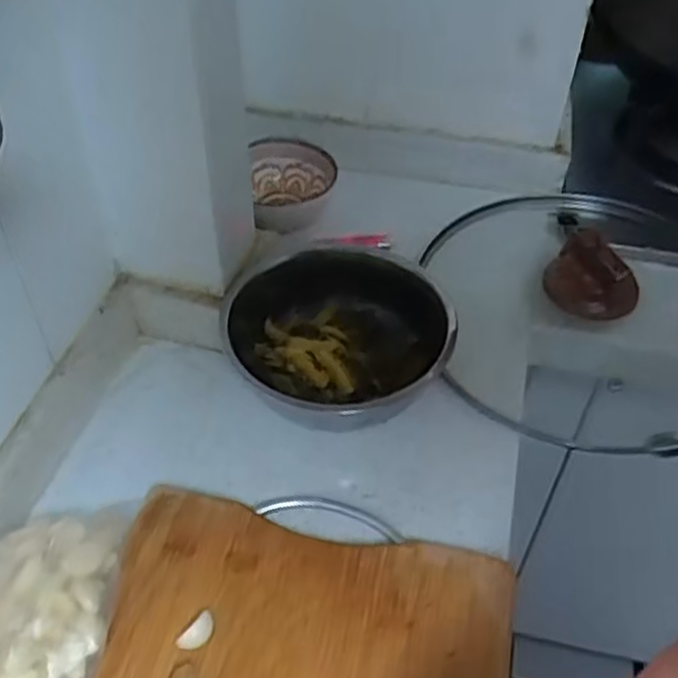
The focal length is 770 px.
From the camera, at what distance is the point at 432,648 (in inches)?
18.42

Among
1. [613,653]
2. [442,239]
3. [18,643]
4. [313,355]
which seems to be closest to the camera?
[18,643]

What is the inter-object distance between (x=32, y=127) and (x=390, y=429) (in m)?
0.343

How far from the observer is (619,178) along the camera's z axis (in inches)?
33.27

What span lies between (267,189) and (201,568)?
0.427 meters

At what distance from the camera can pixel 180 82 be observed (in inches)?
19.11

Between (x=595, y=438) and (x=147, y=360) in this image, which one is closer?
(x=147, y=360)

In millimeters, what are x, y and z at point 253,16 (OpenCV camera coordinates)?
(-116, -434, 1030)

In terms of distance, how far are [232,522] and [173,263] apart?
217 mm

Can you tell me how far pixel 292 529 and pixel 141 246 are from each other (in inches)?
9.97

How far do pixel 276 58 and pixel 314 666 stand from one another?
92.3cm

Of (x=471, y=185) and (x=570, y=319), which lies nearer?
(x=570, y=319)

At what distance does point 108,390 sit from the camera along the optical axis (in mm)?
611

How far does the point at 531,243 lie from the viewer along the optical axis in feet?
2.525

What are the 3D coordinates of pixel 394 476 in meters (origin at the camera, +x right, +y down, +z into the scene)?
(0.042, 0.104, 0.581)

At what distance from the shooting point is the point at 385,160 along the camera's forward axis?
2.836 feet

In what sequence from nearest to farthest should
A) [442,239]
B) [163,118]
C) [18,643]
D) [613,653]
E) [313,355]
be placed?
[18,643] → [163,118] → [313,355] → [442,239] → [613,653]

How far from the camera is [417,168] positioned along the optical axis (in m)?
0.868

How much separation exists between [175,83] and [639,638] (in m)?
1.100

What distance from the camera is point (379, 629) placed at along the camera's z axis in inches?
18.84

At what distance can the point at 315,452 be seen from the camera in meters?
0.594

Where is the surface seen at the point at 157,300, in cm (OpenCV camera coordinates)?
(-15.1, -3.2, 63.7)

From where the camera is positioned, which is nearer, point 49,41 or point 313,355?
point 49,41
